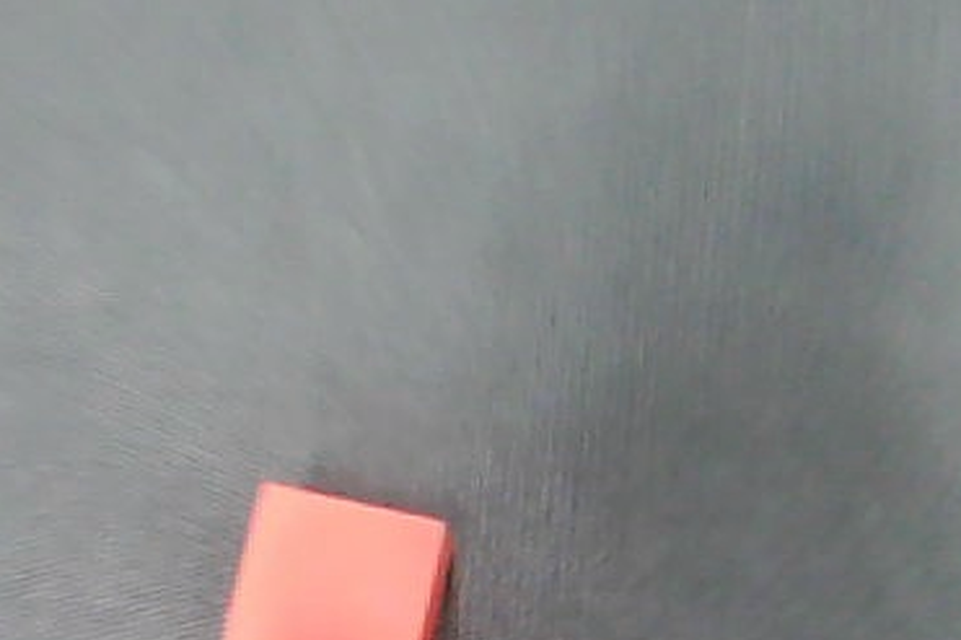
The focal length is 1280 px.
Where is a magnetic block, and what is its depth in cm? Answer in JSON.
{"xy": [340, 584], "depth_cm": 22.1}
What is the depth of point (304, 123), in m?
0.27
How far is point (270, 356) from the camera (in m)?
0.27
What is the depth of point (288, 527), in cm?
22.4
